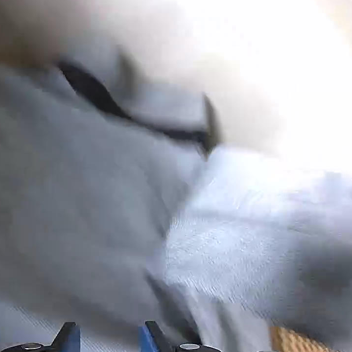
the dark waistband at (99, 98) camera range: 35 centimeters
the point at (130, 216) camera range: 30 centimeters
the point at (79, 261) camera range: 23 centimeters
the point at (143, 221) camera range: 31 centimeters
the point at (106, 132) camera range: 33 centimeters
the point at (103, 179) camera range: 30 centimeters
